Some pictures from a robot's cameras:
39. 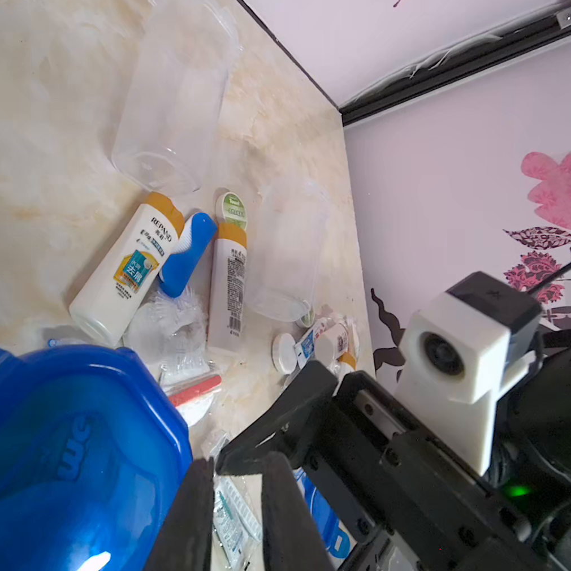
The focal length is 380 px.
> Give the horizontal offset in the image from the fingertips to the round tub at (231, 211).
About 0.003 m left.
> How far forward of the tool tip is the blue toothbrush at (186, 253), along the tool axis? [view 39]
About 0.245 m, forward only.
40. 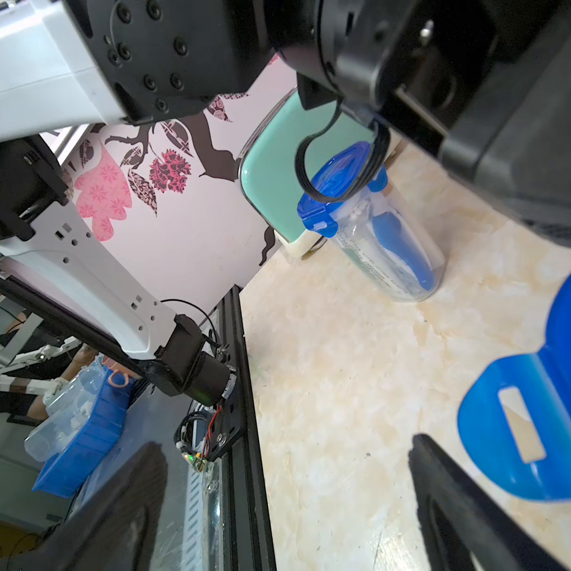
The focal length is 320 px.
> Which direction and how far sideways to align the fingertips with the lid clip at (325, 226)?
Around 0.032 m right.
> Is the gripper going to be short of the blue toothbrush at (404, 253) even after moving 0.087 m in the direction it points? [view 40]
Yes
